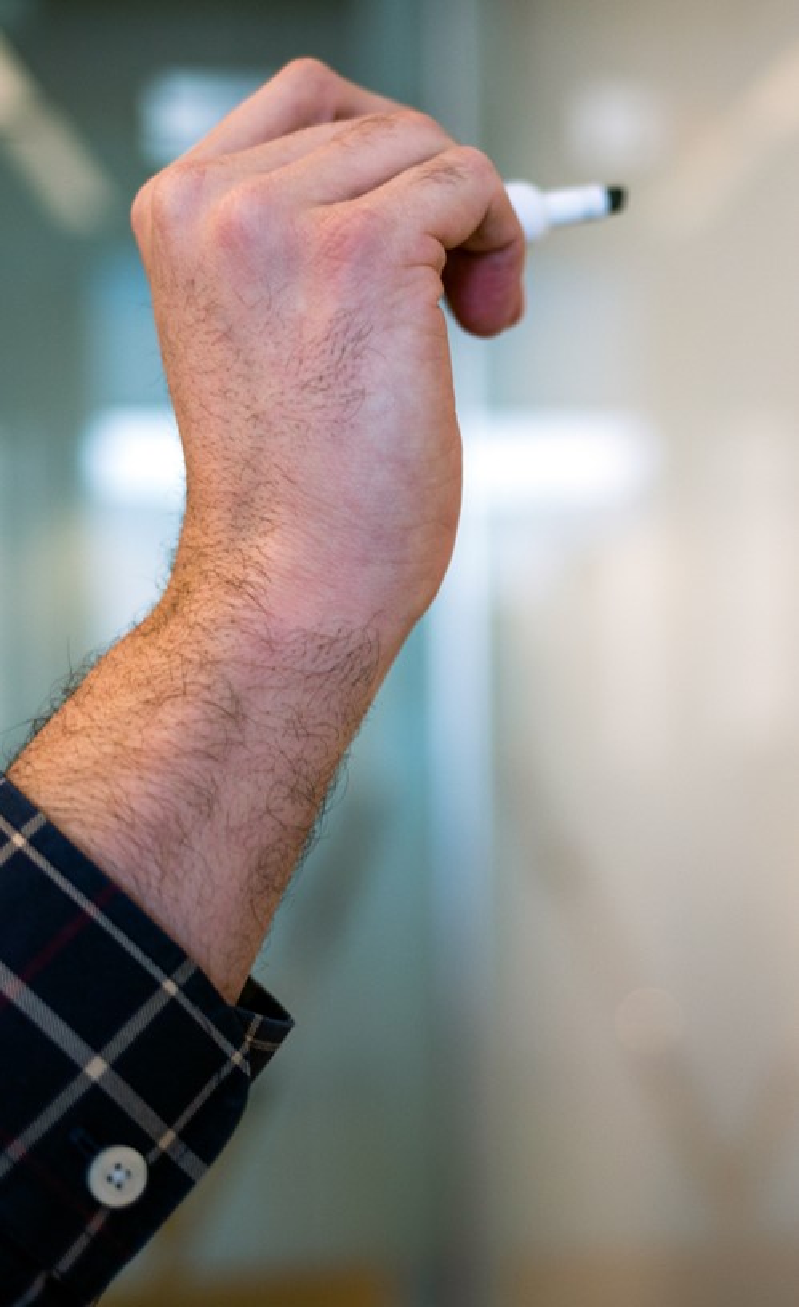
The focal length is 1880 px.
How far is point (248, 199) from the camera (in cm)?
47.4
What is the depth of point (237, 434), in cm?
47.6
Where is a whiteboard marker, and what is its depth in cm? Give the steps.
Position in the image: (562, 205)
Opposite edges: (514, 209), (626, 199)
Apparent size = sqrt((626 - 514)^2 + (209 - 199)^2) = 112 px
Actual size: about 3.4 cm
Distance = focal length * actual size / apparent size = 1880 * 3.4 / 112 = 57.1 cm
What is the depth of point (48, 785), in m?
0.428
